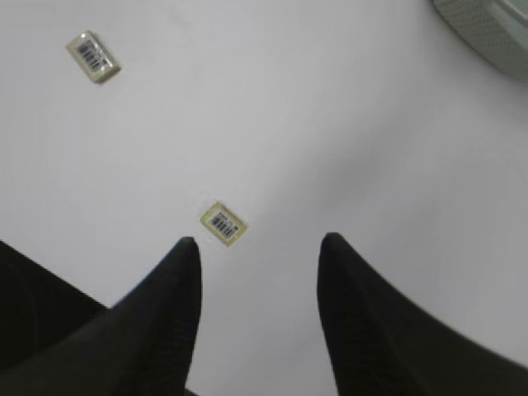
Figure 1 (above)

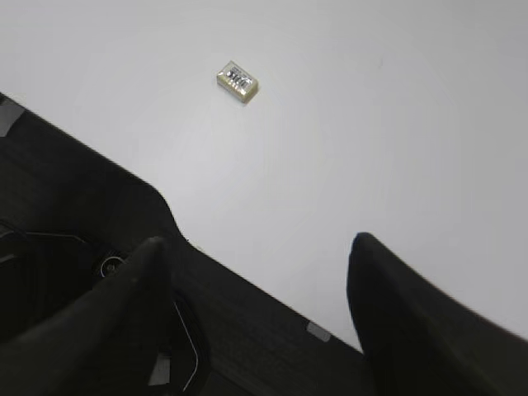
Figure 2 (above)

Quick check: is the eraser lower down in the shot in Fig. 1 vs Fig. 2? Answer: Yes
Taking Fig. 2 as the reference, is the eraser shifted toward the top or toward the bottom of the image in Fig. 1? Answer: Toward the bottom
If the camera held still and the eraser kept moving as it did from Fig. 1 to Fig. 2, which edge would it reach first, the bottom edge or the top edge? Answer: The top edge
